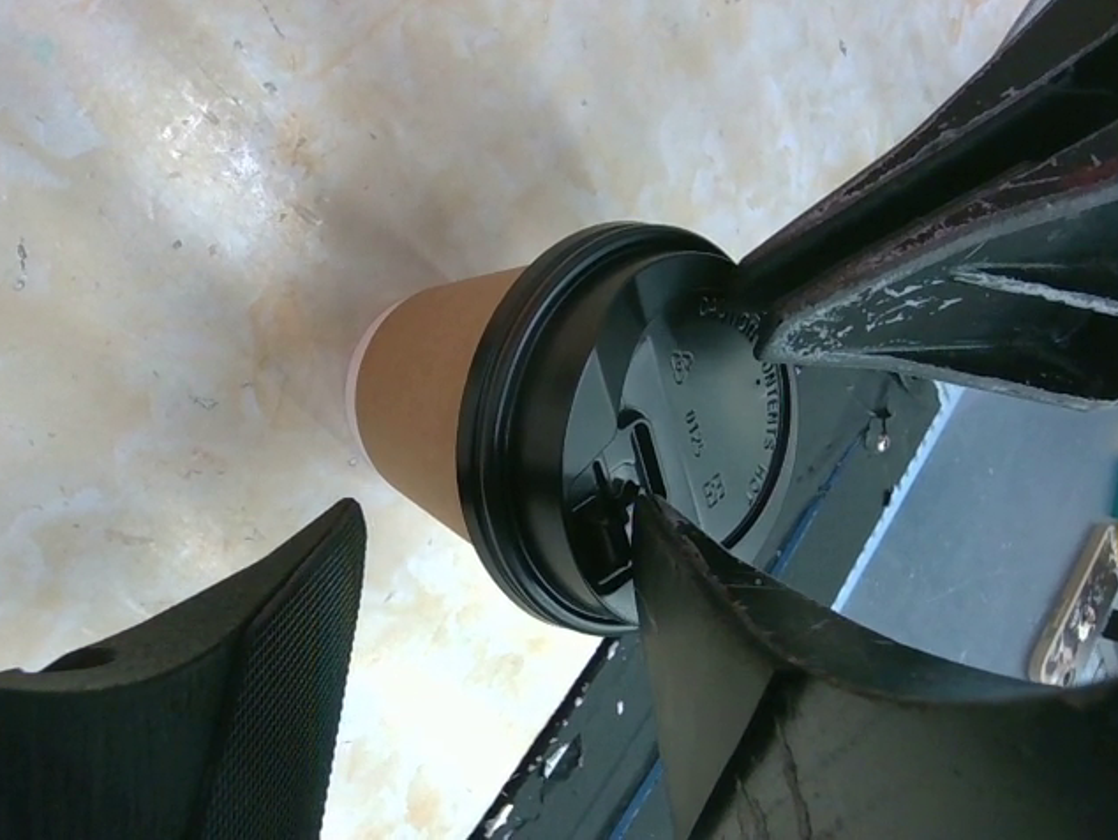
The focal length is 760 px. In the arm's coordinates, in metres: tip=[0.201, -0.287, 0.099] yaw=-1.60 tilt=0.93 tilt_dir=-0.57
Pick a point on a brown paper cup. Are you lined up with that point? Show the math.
Brown paper cup: pixel (415, 353)
Where the gripper would land, going straight down: (497, 515)
Offset right in the picture ≈ 0.002 m
Offset up in the picture ≈ 0.030 m
Picture right, in the arm's axes = (cos(yaw), sin(yaw)) = (cos(-1.60), sin(-1.60)) = (-0.029, -1.000)
Picture up, in the arm's axes = (-sin(yaw), cos(yaw)) = (1.000, -0.029)
Move = offset right * picture right + offset up * picture up = 0.002 * (-0.029, -1.000) + 0.030 * (1.000, -0.029) = (0.030, -0.003) m
New position = tip + move = (0.201, -0.287) + (0.030, -0.003) = (0.231, -0.290) m
Distance to move = sqrt(0.030^2 + (-0.003)^2) = 0.030 m
Lined up (within 0.02 m)? 0.030 >= 0.02, so no
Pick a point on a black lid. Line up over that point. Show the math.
Black lid: pixel (626, 403)
Where the gripper would land, going straight down: (497, 515)
Offset right in the picture ≈ 0.017 m
Offset up in the picture ≈ 0.023 m
Picture right, in the arm's axes = (cos(yaw), sin(yaw)) = (cos(-1.60), sin(-1.60)) = (-0.029, -1.000)
Picture up, in the arm's axes = (-sin(yaw), cos(yaw)) = (1.000, -0.029)
Move = offset right * picture right + offset up * picture up = 0.017 * (-0.029, -1.000) + 0.023 * (1.000, -0.029) = (0.023, -0.018) m
New position = tip + move = (0.201, -0.287) + (0.023, -0.018) = (0.224, -0.305) m
Distance to move = sqrt(0.023^2 + (-0.018)^2) = 0.029 m
Lined up before moving (within 0.02 m)? 0.029 >= 0.02, so no
